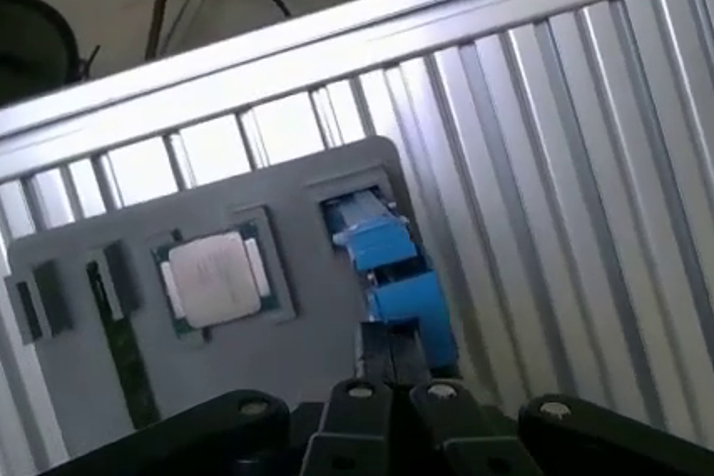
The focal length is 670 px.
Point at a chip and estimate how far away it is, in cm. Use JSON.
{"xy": [216, 279], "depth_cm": 32.5}
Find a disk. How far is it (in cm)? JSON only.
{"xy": [387, 253], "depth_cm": 19.3}
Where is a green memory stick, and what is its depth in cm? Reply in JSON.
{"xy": [124, 354], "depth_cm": 32.8}
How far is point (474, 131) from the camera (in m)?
0.348
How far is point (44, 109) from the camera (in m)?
0.343
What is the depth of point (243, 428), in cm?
9.7
